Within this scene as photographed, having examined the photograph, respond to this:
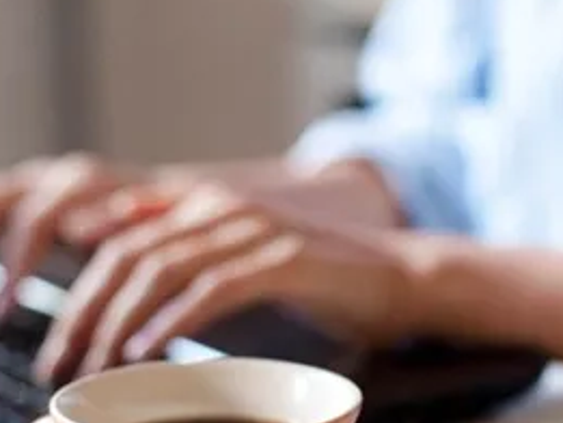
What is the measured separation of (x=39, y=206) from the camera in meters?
0.96

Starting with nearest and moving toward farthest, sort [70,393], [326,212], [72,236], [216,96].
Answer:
[70,393] → [72,236] → [326,212] → [216,96]

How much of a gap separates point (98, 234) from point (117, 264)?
123mm

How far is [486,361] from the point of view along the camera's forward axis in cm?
88

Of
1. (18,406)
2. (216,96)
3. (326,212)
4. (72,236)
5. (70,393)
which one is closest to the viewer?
(70,393)

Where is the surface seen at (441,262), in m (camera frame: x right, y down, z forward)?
(0.08, 0.02, 0.91)

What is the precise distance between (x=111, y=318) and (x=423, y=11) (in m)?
0.51

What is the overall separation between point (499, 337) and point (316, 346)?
90mm

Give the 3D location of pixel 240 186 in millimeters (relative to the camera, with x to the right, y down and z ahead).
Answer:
(-24, -14, 1119)

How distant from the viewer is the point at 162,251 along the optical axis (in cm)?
86

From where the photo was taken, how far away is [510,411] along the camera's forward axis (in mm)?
877

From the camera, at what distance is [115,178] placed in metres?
1.00

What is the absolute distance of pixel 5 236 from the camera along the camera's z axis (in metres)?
1.00

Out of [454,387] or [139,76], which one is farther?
[139,76]

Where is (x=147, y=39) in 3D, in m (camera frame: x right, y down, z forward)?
(-0.21, -0.27, 3.02)

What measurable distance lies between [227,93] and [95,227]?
2.01m

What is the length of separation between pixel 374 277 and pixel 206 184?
0.15 metres

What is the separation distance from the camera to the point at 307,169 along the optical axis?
1.19 meters

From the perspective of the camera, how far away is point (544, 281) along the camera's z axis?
91cm

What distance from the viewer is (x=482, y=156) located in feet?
4.01

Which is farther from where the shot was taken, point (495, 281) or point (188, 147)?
point (188, 147)

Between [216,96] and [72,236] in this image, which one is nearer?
[72,236]

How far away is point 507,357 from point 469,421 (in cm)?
5
